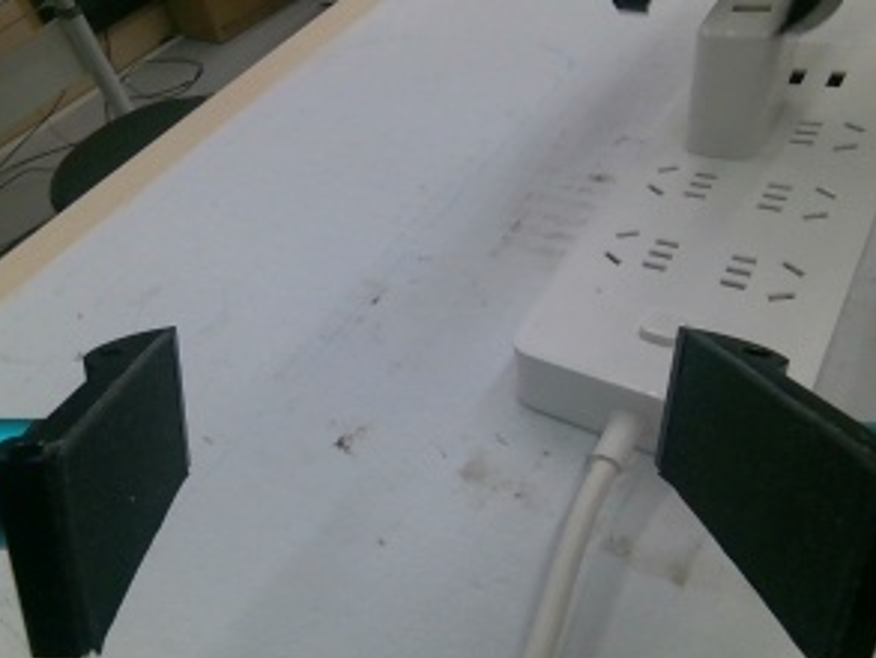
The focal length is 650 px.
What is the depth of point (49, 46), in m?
1.627
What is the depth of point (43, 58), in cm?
162.4
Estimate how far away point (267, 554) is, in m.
0.222
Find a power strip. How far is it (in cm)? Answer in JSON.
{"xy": [719, 249], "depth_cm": 22.3}
